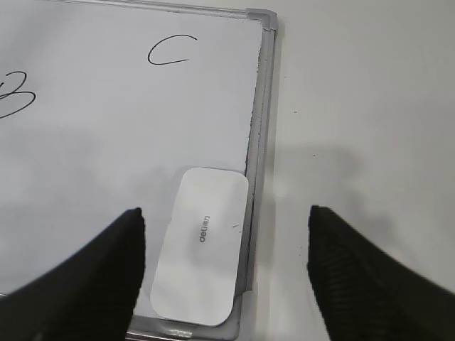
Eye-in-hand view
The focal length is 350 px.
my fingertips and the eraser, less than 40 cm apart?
yes
